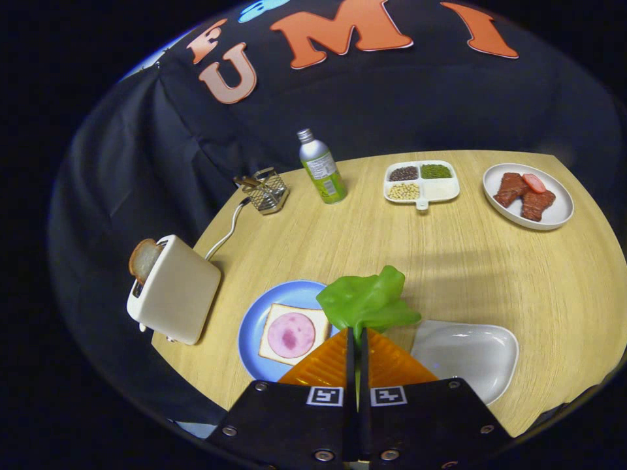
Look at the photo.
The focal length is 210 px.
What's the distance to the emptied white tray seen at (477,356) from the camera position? ~14.9 centimetres
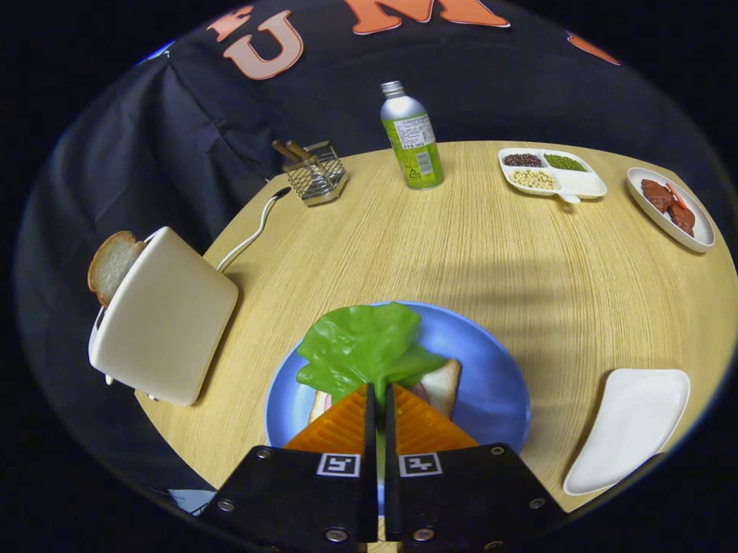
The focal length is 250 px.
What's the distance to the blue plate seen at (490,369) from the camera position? ~15.0 centimetres
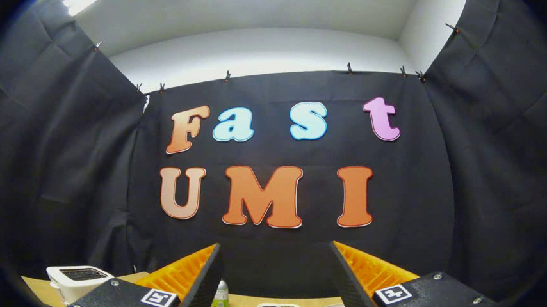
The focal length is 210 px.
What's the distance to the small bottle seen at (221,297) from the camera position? ~49.9 centimetres
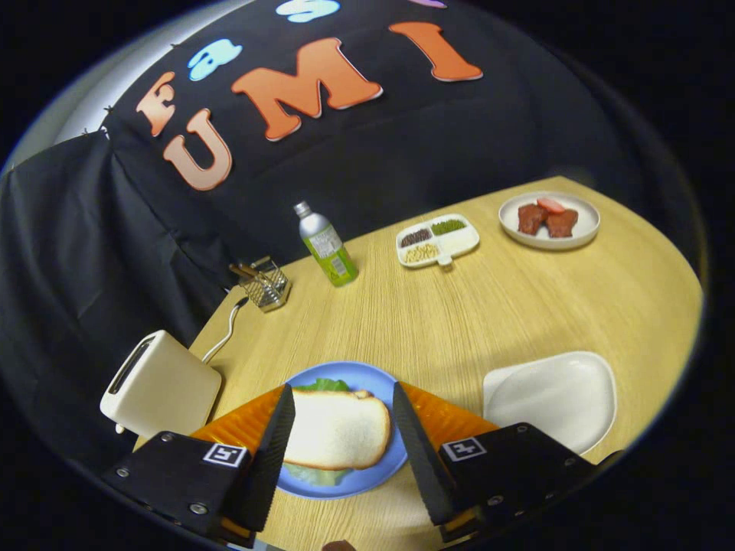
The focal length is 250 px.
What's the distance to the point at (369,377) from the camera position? ~26.6 centimetres
